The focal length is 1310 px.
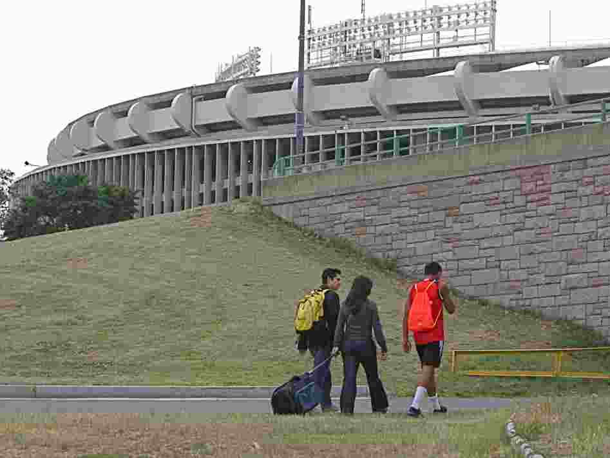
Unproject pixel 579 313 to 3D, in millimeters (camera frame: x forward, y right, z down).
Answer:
(25416, 5346, 1650)

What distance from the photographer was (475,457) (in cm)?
852

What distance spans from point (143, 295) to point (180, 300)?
769mm

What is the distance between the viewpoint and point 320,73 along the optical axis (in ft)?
228

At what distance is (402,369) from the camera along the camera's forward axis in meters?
21.2

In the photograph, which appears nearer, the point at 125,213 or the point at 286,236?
the point at 286,236

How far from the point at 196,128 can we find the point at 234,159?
114 inches

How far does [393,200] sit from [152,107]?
2012 inches

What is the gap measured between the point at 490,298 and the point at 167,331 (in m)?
7.44

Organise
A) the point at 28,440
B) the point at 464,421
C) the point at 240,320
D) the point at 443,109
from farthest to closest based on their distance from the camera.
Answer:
the point at 443,109
the point at 240,320
the point at 464,421
the point at 28,440

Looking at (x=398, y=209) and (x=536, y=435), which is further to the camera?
(x=398, y=209)

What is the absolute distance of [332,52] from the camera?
77928 millimetres

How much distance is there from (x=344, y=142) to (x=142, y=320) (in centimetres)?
4726

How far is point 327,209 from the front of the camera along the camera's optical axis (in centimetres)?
3154

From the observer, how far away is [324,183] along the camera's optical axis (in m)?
31.7

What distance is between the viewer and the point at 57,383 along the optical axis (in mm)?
18447

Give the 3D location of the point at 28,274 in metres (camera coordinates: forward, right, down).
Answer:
(27.54, -5.83, 0.96)

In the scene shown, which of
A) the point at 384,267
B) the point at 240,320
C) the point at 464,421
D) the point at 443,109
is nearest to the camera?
the point at 464,421

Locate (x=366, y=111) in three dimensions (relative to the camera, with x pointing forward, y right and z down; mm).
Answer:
(69541, 3293, -6260)

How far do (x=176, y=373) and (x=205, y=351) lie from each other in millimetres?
1724

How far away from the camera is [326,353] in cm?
1406

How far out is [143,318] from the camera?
942 inches

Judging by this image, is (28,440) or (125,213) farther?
(125,213)
